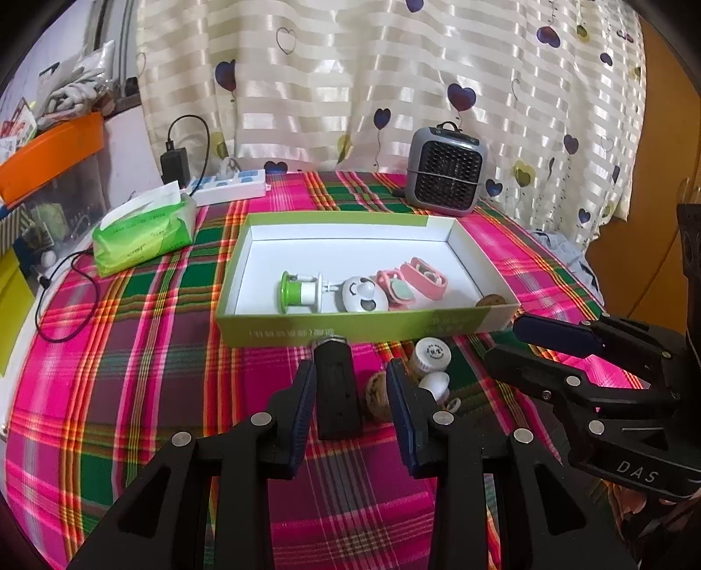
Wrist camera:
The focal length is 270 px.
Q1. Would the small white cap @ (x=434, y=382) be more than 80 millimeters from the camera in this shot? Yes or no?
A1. yes

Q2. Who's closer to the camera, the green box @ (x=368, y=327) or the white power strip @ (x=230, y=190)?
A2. I'd say the green box.

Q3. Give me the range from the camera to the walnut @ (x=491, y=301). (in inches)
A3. Roughly 8 inches.

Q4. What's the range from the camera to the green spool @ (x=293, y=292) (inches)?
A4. It's about 8 inches away.

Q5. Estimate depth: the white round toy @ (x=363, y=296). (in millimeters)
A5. It's roughly 206 millimeters from the lens.

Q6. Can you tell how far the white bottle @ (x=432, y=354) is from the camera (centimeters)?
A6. I'd estimate 18 centimeters.

